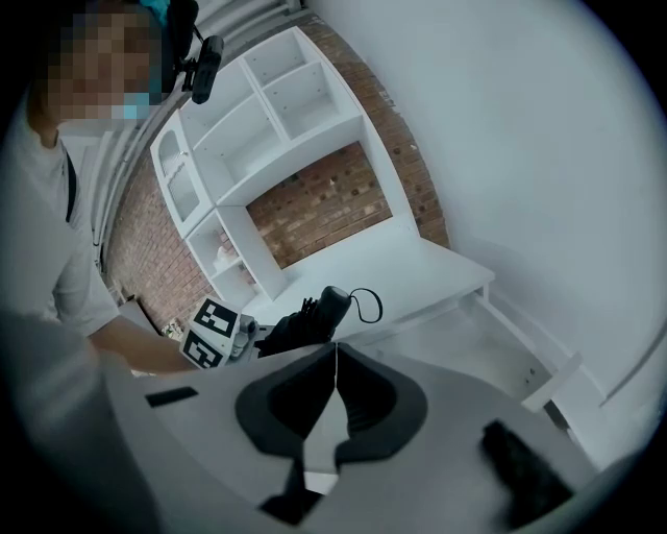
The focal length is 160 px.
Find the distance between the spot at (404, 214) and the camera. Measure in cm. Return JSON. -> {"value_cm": 58.6}
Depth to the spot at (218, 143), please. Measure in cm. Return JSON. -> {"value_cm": 57.0}
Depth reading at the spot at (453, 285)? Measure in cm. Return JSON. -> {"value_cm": 26.5}
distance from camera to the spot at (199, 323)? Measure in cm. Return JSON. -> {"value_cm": 14.8}
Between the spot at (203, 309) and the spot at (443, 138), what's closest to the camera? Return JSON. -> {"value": "spot at (203, 309)"}
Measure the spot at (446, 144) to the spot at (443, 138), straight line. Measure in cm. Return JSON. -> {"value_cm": 3.1}
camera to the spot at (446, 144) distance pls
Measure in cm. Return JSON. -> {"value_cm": 49.8}
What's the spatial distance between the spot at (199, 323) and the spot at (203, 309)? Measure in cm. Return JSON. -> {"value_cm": 2.7}
